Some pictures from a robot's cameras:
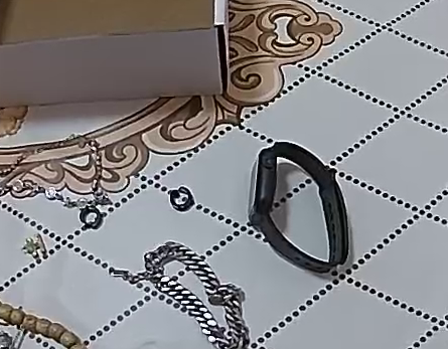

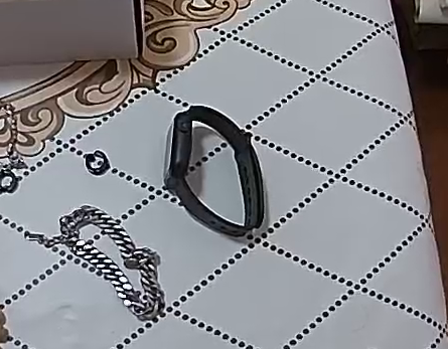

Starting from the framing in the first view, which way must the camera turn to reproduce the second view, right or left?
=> right
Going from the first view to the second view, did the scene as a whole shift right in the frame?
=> no
